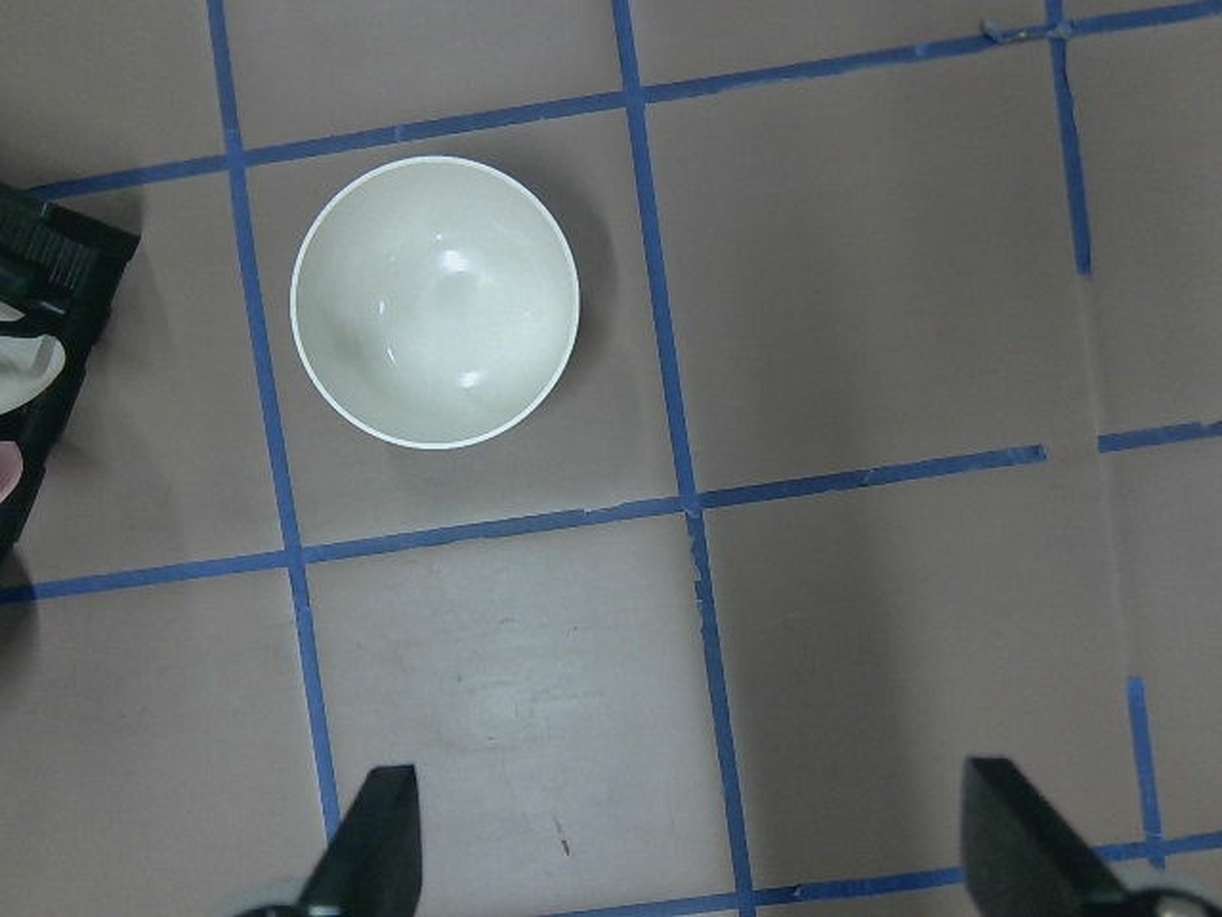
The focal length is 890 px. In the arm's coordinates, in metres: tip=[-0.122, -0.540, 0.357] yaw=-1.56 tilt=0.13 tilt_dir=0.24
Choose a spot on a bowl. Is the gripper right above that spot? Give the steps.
Bowl: pixel (434, 276)
Spot straight below the gripper: (662, 569)
Gap right in the image ≈ -0.129 m
Gap up in the image ≈ 0.174 m
Image right, in the arm's axes = (cos(yaw), sin(yaw)) = (cos(-1.56), sin(-1.56)) = (0.011, -1.000)
Image up, in the arm's axes = (-sin(yaw), cos(yaw)) = (1.000, 0.011)
Move = gap right · image right + gap up · image up = -0.129 · (0.011, -1.000) + 0.174 · (1.000, 0.011) = (0.173, 0.131) m
Goal = tip + move = (-0.122, -0.540) + (0.173, 0.131) = (0.051, -0.409) m
Length of the move = √(0.173² + 0.131²) = 0.217 m
Lined up (within 0.02 m)? 0.217 ≥ 0.02, so no
